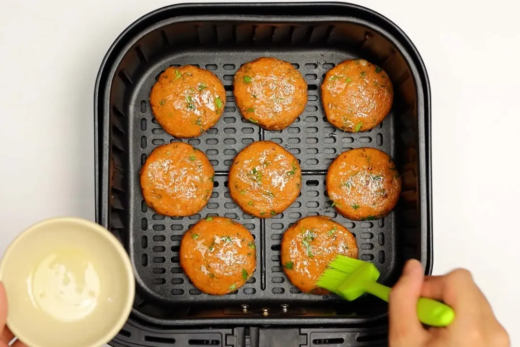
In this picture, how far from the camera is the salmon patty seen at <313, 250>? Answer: About 54.4cm
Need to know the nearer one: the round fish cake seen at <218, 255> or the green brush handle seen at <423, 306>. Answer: The green brush handle
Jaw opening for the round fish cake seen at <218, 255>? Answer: About 6.5cm
